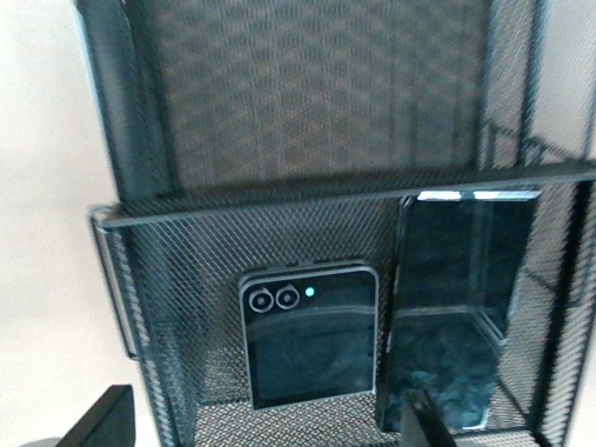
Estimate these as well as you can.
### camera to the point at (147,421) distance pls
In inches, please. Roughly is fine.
Approximately 17 inches.

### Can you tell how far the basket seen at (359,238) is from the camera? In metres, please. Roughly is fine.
Approximately 0.23 metres.

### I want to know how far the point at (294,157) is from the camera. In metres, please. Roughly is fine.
Approximately 0.35 metres.

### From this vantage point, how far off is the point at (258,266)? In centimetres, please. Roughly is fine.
Approximately 23 centimetres.

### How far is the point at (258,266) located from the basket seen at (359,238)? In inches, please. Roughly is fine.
Approximately 2 inches.

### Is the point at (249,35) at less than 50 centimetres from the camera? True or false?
True.

